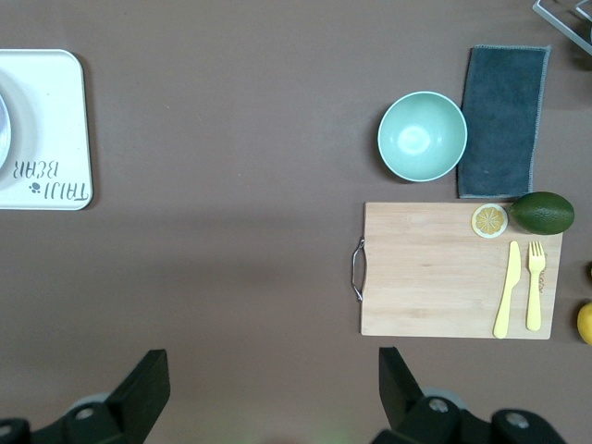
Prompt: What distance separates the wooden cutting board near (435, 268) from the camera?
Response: 0.612 m.

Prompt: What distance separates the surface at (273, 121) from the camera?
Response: 0.592 m.

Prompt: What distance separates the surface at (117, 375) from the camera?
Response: 0.679 m.

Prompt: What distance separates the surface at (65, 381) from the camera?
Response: 0.686 m.

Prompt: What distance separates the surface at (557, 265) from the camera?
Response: 0.602 m.

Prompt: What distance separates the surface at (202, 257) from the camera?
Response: 0.634 m.

